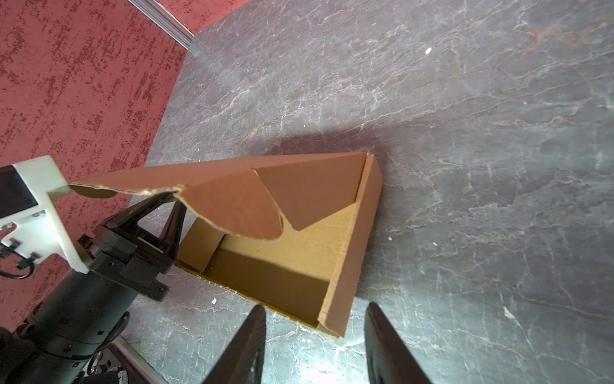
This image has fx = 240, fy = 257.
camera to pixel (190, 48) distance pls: Measured from the camera, pixel (190, 48) is 68.0 centimetres away.
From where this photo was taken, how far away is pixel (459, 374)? From the lens, pixel (459, 374) is about 17.7 centimetres away.
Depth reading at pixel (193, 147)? The distance from the camera to pixel (193, 147) is 49.9 centimetres.
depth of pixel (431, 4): In camera coordinates, pixel (431, 4) has a depth of 27.2 centimetres.
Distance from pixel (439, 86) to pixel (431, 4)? The 3D distance between pixel (431, 4) and pixel (439, 86) comes to 11.3 centimetres.
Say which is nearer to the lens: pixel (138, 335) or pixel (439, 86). Measured from the camera, the closer of pixel (138, 335) and pixel (439, 86) is pixel (439, 86).
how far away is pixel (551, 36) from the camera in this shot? The distance from the camera to pixel (551, 36) is 19.7 centimetres.
